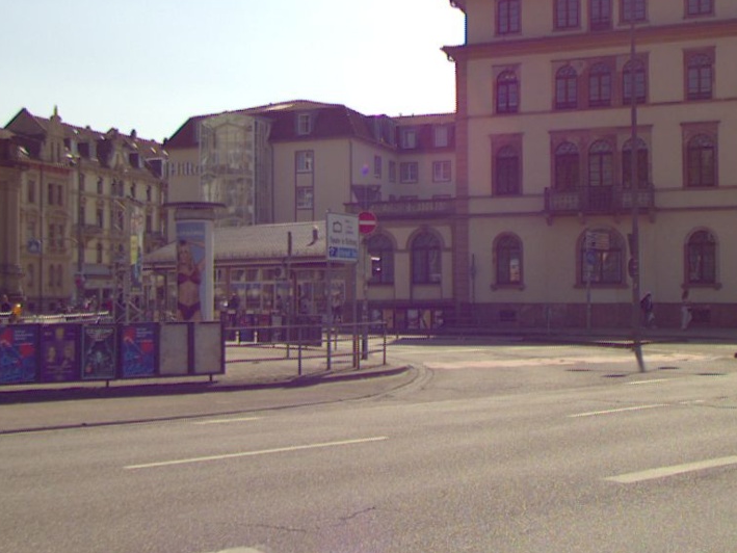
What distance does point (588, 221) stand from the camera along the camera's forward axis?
47.5m

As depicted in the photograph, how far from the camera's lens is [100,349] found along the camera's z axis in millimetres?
16740

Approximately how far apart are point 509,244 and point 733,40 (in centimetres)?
1307

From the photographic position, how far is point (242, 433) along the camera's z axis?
11201 mm

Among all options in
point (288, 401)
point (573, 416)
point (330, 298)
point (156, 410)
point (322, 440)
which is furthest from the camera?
point (330, 298)

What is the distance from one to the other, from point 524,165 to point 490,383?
102 feet

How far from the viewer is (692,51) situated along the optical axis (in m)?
46.1

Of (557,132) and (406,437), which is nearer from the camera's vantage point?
(406,437)

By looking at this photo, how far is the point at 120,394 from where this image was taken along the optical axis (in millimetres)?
16405

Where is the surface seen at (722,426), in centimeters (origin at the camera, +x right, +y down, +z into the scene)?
(370, 152, 1095)

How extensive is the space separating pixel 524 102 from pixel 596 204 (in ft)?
18.7

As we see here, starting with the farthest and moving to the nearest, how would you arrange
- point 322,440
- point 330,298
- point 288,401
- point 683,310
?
1. point 330,298
2. point 683,310
3. point 288,401
4. point 322,440

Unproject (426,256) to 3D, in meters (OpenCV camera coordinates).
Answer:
(2.89, -0.95, 51.45)

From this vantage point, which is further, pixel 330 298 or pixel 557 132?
pixel 330 298

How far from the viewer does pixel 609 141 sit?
48.0 meters

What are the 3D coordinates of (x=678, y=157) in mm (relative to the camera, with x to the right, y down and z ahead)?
(13762, -5103, 46300)

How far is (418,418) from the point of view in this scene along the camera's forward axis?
12.5 metres

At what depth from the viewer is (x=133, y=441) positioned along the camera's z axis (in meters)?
10.6

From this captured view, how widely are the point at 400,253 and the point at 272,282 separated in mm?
11540

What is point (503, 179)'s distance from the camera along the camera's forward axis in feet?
173

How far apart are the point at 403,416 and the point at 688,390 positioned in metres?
5.67

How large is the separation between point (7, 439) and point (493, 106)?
40671 millimetres

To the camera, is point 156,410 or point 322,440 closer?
point 322,440
